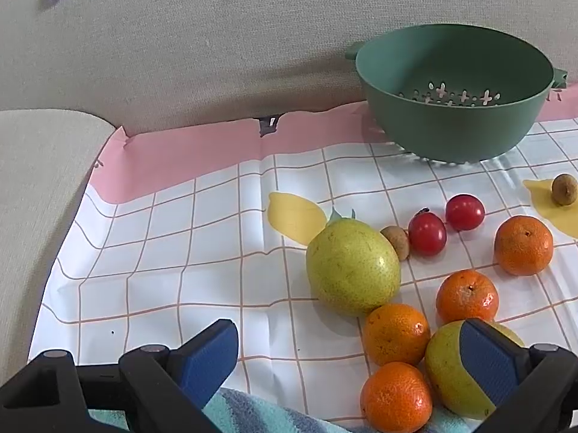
Rotate the picture so its left edge becomes the top. Is the green colander now below or above the green pear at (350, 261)?
Options: above | below
below
If the robot finishes with the green pear and moves on to the small brown fruit at (564, 185), is its sideways motion in the image to the right or left?
Options: left | right
right
Panning which way, right or left, would be sensible if you want the green colander centred in the shot?
Options: right | left
right
If a portrait-mode effect kept the foreground crisp and blurred the background, which of the green colander or the green pear would end up sharper?
Options: the green pear | the green colander
the green pear
For someone looking through this camera's viewfinder, is the small brown fruit at (564, 185) on their right or left?
Options: right | left
right
If you slide a card upward over the picture from the bottom, which of the green colander or the small brown fruit at (564, 185) disappears sooner?
Options: the green colander | the small brown fruit
the small brown fruit
